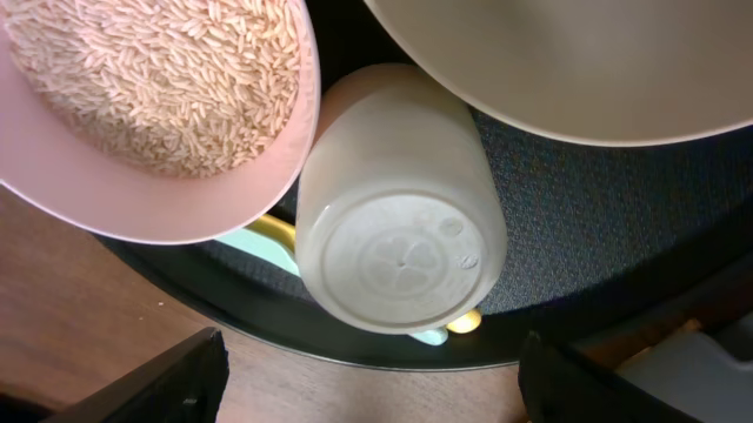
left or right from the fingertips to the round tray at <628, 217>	Right.
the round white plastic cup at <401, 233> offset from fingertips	Right 0.7 cm, up 2.5 cm, forward 1.5 cm.
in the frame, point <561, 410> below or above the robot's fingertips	Below.
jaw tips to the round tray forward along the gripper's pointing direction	10.2 cm.
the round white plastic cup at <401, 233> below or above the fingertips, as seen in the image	Above.
